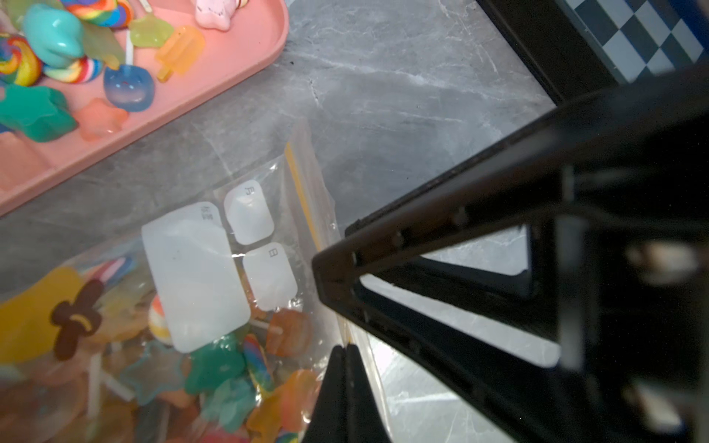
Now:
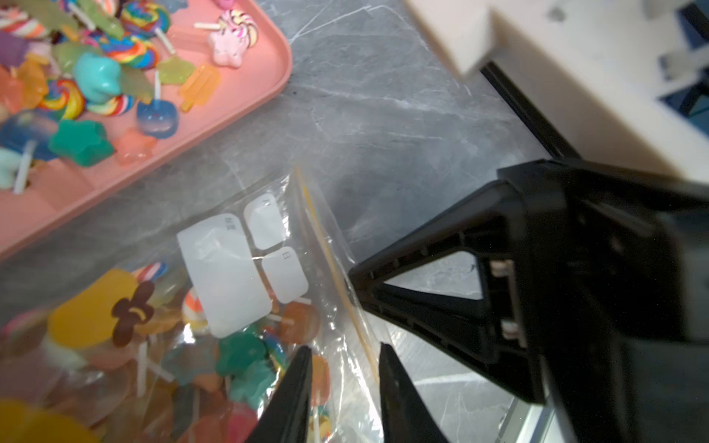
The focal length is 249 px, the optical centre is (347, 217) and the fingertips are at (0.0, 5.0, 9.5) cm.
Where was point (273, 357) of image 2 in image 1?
[252, 374]
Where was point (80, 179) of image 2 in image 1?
[35, 156]
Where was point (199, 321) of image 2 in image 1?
[164, 329]
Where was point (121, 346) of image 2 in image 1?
[65, 359]
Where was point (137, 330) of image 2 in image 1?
[88, 340]
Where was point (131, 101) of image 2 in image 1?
[98, 66]
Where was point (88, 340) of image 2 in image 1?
[25, 351]
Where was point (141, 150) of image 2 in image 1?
[109, 125]
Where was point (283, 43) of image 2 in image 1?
[279, 2]
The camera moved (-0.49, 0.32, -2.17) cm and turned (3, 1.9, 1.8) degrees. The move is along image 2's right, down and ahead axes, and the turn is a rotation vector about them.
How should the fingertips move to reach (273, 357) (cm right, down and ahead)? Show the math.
Same point in image 1: (252, 374)
Lens distortion: small
Corrected for the turn = (252, 374) rotated by (-3, -1.9, -1.8) degrees = (244, 398)
Parallax in y = 398 - 357 = 41 px
Pixels from centre = 398 - 217 = 181 px
Depth = (focal length × move down - pixels from centre × move ahead) / parallax = (249 × 0.32 - 181 × (-2.17)) / 41 = (79.68 - (-392.77)) / 41 = 472.45 / 41 = 11.5 cm
Right of the camera ≈ -3.4 cm
Down from the camera ≈ 6.1 cm
From the fingertips = (right, down, depth) - fingertips = (-3.4, 6.1, 11.5) - (0.0, 5.0, 9.5) = (-3.4, 1.1, 2.0) cm
Would closing now pinch that exact spot? maybe
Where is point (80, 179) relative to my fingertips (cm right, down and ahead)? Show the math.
Same point in image 1: (35, 156)
Lens distortion: small
Corrected for the turn = (35, 156) rotated by (-3, -1.9, -1.8) degrees = (15, 178)
Parallax in x = 15 - 80 = -65 px
Pixels from centre = 15 - 347 = -332 px
Depth = (focal length × move right - pixels from centre × move ahead) / parallax = (249 × (-0.49) - (-332) × (-2.17)) / (-65) = (-122.01 - 720.44) / (-65) = -842.45 / (-65) = 13.0 cm
Right of the camera = (x - centre x) × depth / focal length = (80 - 347) × 13.0 / 249 = -13.9 cm
Down from the camera = (y - centre y) × depth / focal length = (179 - 217) × 13.0 / 249 = -2.0 cm
From the fingertips = (right, down, depth) - fingertips = (-13.9, -2.0, 13.0) - (0.0, 5.0, 9.5) = (-13.9, -7.0, 3.5) cm
Would closing now pinch that exact spot? no
